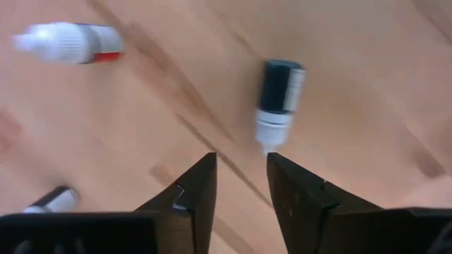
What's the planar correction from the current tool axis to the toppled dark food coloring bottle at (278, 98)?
Right: 17 millimeters, then up: 28 millimeters
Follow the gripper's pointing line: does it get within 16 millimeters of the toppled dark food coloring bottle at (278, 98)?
Nope
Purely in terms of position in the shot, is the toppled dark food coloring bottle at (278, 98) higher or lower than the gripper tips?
Higher
